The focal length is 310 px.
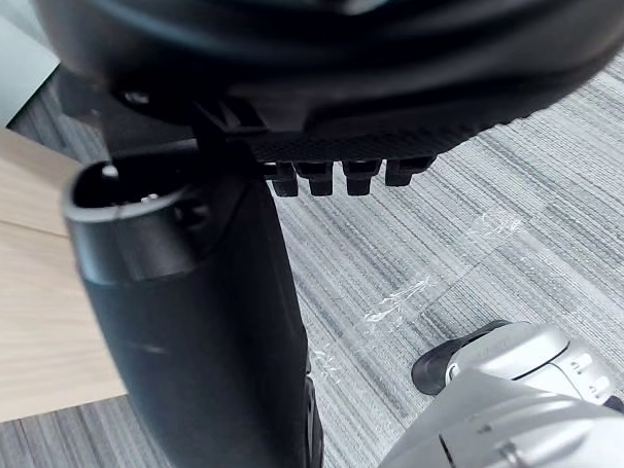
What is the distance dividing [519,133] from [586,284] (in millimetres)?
279

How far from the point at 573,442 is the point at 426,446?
2.80 inches

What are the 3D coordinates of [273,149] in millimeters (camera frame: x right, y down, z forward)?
(-8, -18, 66)

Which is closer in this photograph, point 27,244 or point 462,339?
point 462,339

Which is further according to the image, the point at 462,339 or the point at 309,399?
the point at 462,339

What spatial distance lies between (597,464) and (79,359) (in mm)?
552

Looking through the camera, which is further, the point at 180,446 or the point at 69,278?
the point at 69,278

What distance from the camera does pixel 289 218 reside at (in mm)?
654

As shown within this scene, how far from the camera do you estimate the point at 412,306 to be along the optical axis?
0.540 meters

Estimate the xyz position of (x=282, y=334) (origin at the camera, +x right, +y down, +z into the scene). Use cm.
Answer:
(-0.6, 2.2, 6.6)

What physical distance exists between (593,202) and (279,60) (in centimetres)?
64.5

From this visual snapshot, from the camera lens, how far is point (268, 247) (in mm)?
64

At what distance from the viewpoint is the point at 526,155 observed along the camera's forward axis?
21.16 inches

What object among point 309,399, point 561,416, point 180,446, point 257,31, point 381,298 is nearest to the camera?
point 257,31

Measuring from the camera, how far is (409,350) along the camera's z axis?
0.527 meters

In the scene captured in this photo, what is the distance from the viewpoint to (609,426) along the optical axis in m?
0.149

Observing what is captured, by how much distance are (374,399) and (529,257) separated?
354mm

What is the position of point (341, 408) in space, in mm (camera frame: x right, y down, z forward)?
(51, 308, 542)

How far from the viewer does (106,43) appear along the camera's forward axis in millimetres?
43

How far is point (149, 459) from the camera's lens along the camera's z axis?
624 millimetres

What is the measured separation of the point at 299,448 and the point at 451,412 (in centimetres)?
16.7

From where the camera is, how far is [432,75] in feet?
0.145

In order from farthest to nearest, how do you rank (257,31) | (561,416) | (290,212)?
1. (290,212)
2. (561,416)
3. (257,31)
